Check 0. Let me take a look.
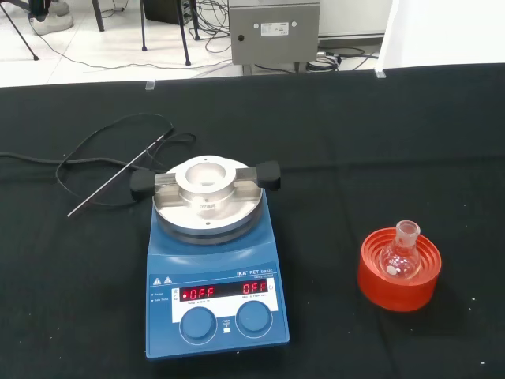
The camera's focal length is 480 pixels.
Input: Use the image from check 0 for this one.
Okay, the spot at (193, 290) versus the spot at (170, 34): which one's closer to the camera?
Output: The spot at (193, 290) is closest.
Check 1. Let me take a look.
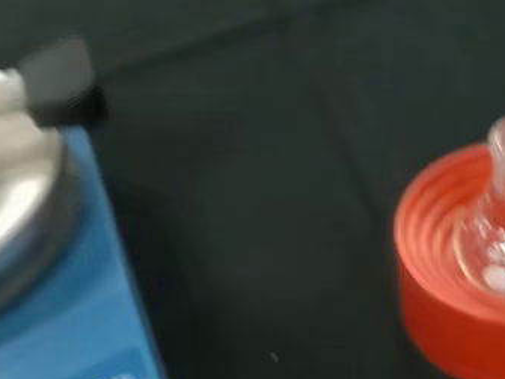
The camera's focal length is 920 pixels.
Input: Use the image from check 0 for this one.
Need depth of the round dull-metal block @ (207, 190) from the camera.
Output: 58.9 cm from the camera.
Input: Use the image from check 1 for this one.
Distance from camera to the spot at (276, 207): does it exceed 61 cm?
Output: No.
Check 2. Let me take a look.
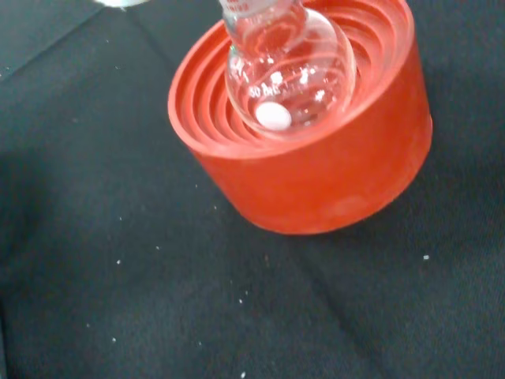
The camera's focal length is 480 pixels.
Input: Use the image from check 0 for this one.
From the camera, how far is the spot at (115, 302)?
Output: It's about 60.8 cm away.
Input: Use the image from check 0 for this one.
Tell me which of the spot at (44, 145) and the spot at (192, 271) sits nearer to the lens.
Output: Should be the spot at (192, 271).
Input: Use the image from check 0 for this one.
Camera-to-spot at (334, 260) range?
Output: The depth is 65.5 cm.
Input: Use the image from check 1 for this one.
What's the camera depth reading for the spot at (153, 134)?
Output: Maybe 51.5 cm.
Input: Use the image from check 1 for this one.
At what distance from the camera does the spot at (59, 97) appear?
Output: 36.2 cm.
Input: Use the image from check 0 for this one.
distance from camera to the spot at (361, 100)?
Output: Roughly 97.5 cm.
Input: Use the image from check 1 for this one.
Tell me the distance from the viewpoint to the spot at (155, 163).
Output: It's 49.7 cm away.
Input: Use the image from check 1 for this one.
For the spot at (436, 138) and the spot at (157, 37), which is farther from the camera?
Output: The spot at (157, 37), by depth.
